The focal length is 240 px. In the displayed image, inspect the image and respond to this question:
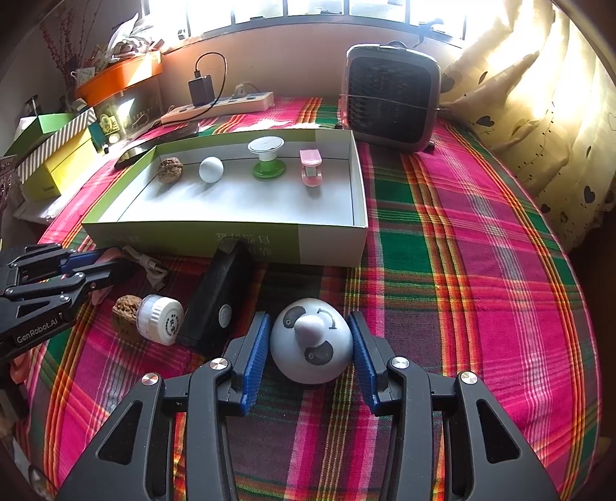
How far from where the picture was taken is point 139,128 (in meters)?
0.451

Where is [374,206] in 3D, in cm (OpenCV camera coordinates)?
(5.7, -4.3, 19.0)

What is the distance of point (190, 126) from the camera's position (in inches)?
13.13

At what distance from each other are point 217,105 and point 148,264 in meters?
0.397

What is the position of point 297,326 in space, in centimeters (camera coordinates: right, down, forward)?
(-0.4, 3.1, 10.5)

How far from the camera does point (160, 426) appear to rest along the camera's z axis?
4.9 cm

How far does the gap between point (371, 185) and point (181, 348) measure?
20.3 centimetres

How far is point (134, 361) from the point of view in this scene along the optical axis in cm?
11.0

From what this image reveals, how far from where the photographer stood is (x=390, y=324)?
0.126 metres

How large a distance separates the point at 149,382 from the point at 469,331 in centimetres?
16.7

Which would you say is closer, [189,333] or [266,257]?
[189,333]

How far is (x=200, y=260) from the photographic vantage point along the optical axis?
15.8 cm

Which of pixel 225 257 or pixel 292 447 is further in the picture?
pixel 225 257

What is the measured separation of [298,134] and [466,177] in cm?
20.6

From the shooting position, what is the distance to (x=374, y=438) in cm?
8.7

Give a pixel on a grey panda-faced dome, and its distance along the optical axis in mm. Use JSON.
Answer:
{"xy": [311, 343], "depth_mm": 101}

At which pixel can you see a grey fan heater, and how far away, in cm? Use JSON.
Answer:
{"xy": [391, 96], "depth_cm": 20.7}

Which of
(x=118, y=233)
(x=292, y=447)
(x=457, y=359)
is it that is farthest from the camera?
(x=118, y=233)

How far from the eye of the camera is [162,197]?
211 millimetres
